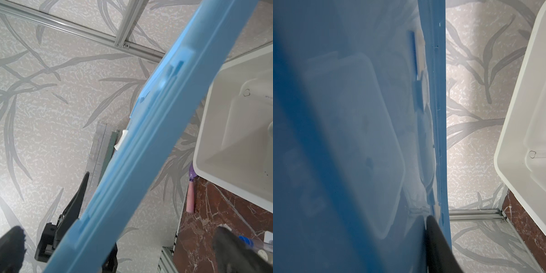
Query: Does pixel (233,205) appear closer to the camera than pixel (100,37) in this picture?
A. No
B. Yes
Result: B
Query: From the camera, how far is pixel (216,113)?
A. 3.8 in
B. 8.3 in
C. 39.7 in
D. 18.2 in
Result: D
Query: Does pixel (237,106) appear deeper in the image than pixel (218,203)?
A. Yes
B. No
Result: B
